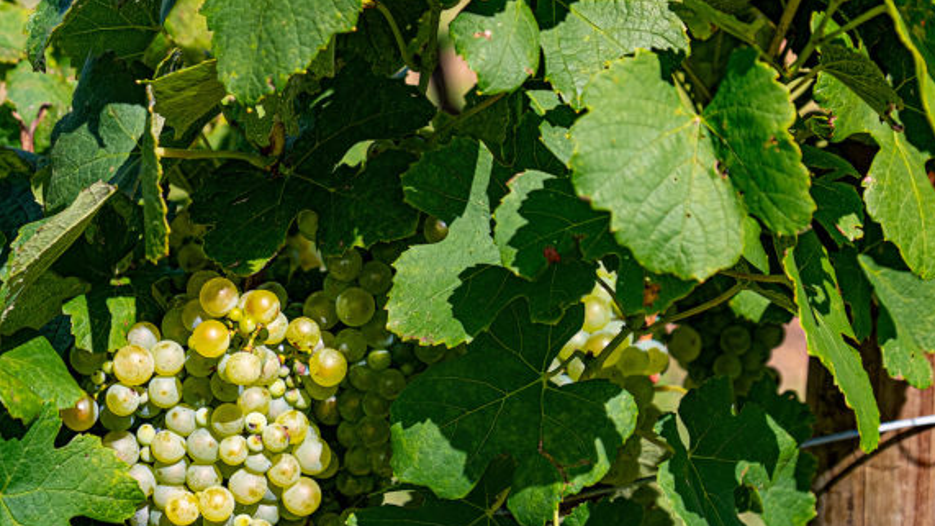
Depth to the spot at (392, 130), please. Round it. Close to 56 centimetres.
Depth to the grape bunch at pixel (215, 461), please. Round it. Close to 56 centimetres.
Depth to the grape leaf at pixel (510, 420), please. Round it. Close to 54 centimetres.
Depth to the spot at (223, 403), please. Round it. Close to 57 centimetres.
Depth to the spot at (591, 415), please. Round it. Close to 54 centimetres.
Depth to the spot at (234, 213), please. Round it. Close to 56 centimetres.
